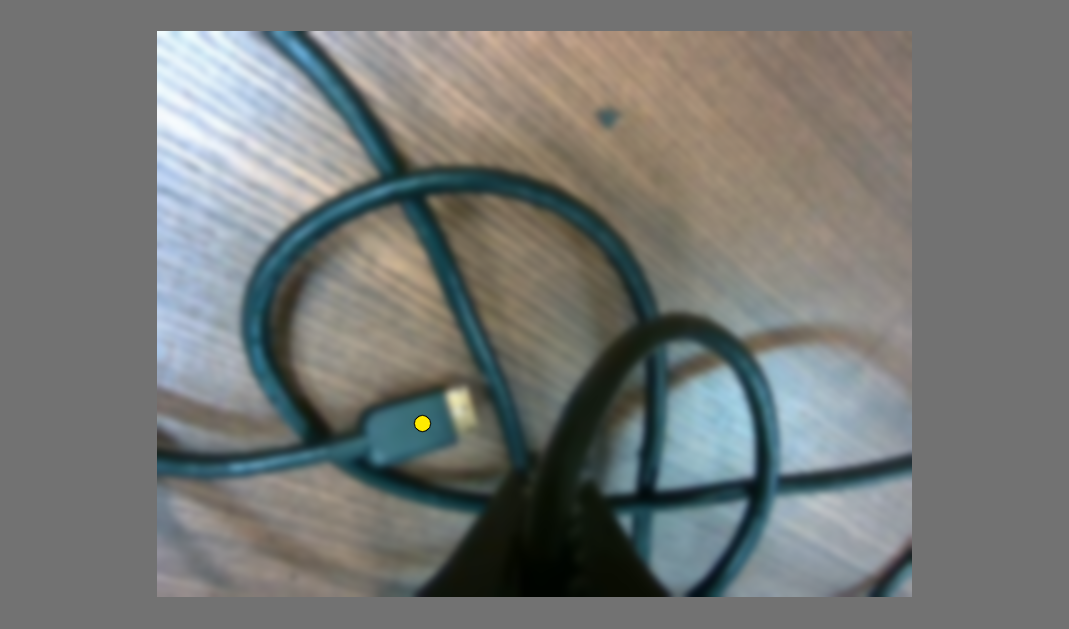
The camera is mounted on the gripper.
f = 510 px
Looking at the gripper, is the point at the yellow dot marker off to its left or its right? left
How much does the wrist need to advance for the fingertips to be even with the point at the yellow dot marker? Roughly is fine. 30 mm
